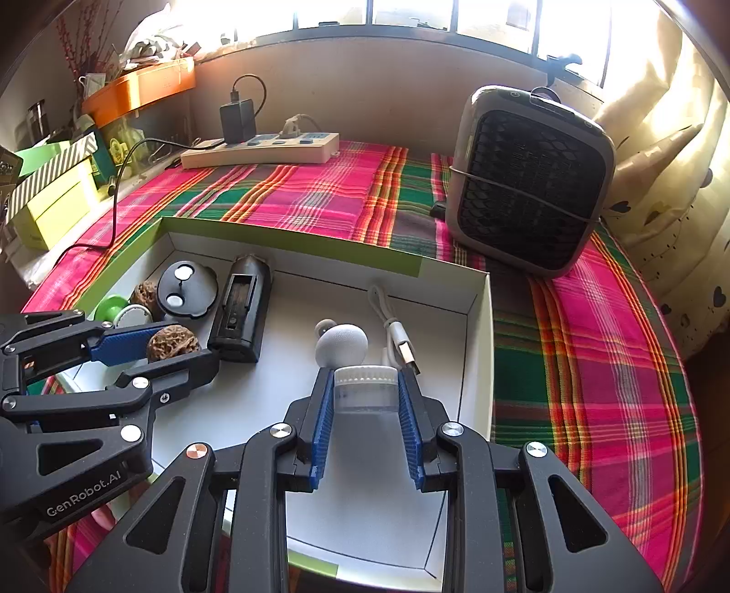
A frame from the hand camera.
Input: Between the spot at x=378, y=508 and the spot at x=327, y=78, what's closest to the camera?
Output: spot at x=378, y=508
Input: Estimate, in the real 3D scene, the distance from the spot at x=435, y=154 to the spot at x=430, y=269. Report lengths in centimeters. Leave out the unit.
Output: 32.7
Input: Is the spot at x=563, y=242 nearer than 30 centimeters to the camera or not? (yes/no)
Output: yes
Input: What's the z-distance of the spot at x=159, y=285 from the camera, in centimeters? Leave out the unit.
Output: 13.9
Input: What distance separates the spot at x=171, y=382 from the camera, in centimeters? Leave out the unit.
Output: 9.5
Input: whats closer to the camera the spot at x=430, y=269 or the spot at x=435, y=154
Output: spot at x=430, y=269
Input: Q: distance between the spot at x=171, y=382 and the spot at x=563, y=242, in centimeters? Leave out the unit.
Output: 24.2
